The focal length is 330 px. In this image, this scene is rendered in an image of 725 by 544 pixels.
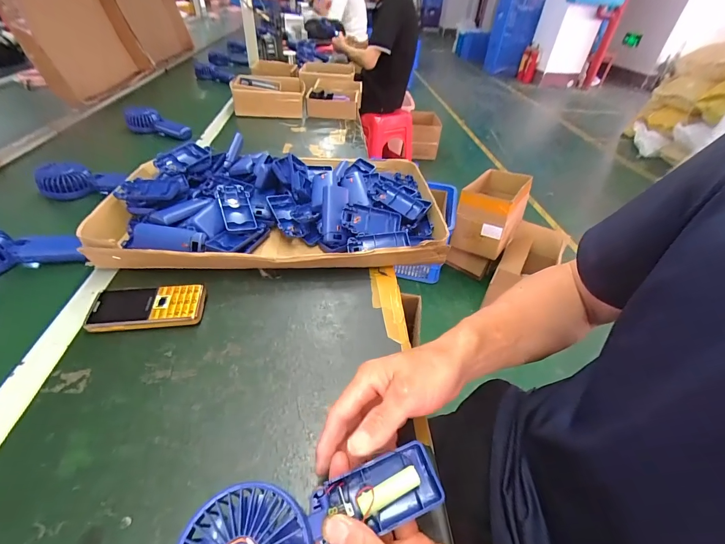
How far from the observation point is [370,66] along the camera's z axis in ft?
6.079

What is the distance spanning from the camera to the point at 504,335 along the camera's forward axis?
0.342 m

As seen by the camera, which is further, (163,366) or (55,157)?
(55,157)

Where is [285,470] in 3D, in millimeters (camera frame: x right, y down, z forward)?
(-69, 178, 299)

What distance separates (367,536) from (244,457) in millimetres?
145

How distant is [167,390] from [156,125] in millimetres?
844

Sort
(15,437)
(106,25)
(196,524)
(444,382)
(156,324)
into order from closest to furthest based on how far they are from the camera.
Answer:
(196,524)
(444,382)
(15,437)
(156,324)
(106,25)

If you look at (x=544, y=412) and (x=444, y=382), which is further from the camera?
(x=544, y=412)

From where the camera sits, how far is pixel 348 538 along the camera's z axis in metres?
0.217

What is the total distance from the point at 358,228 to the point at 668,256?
365 mm

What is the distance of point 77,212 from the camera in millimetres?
686

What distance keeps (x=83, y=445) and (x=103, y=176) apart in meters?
0.580

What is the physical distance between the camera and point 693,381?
204 mm

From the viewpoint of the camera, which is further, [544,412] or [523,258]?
[523,258]

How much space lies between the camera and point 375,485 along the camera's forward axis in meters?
0.253

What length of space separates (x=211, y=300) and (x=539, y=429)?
412mm

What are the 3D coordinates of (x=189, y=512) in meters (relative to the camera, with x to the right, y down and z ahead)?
(-0.141, 0.196, 0.273)

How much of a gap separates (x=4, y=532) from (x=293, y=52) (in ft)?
5.993

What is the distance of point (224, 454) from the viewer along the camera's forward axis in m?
0.308

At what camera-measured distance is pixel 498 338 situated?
13.29 inches

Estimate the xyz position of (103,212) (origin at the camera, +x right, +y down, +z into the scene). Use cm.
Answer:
(-41.0, -9.4, 52.8)

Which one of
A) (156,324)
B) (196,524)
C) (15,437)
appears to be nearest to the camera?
(196,524)

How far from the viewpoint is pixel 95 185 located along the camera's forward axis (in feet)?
2.185
